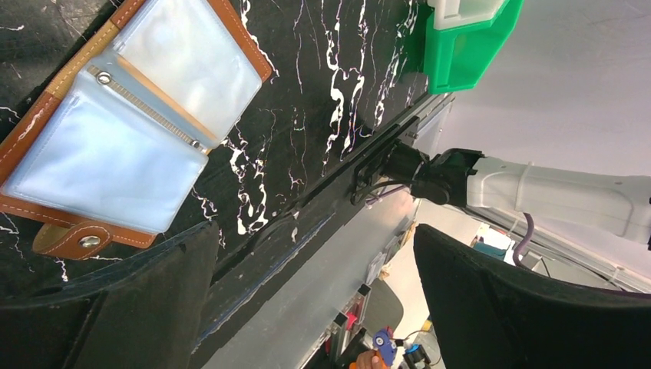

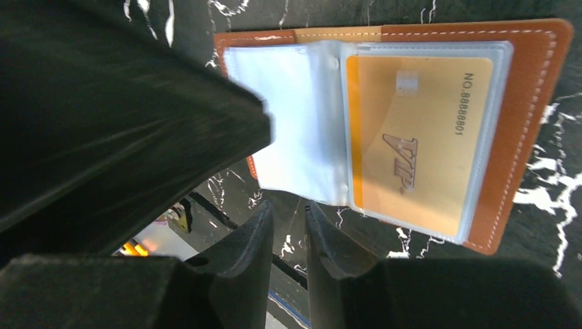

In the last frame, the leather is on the right.
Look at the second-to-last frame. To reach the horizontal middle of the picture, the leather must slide right.
